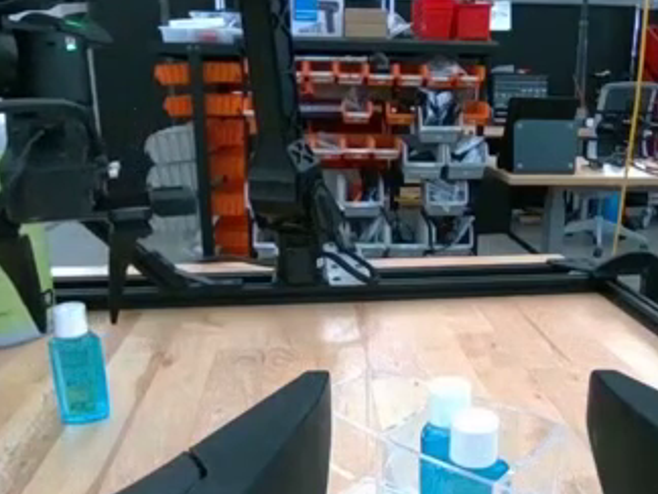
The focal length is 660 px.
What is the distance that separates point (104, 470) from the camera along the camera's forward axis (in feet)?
1.44

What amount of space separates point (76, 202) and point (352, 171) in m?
2.00

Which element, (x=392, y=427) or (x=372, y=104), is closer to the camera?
(x=392, y=427)

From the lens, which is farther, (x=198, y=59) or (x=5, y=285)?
(x=198, y=59)

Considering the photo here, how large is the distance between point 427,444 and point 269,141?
1.463ft

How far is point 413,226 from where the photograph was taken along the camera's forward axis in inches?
98.00

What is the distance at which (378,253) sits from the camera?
237.8 centimetres

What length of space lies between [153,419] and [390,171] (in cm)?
201.4

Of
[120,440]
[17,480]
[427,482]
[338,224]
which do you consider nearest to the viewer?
[427,482]

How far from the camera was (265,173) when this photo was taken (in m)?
0.71

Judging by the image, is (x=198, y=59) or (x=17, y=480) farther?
(x=198, y=59)

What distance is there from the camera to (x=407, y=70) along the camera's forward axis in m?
2.32

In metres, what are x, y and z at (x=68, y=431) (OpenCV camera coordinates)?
(-0.187, 0.134, 0.488)

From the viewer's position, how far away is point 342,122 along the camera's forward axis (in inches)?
93.79

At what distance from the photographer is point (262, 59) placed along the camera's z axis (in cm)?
67.1

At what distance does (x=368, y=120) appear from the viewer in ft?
7.84

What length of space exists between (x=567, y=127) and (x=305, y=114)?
937mm

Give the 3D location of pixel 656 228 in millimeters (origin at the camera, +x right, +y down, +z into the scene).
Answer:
(2366, -135, 4530)

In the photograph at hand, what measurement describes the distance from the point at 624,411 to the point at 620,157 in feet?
9.39

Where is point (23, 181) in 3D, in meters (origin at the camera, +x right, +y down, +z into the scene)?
(-0.184, -0.039, 0.424)

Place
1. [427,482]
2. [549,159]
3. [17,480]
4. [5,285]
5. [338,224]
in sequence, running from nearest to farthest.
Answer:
[427,482]
[17,480]
[5,285]
[338,224]
[549,159]

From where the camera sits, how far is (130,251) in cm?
49.2

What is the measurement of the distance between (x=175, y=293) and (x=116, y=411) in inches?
9.52
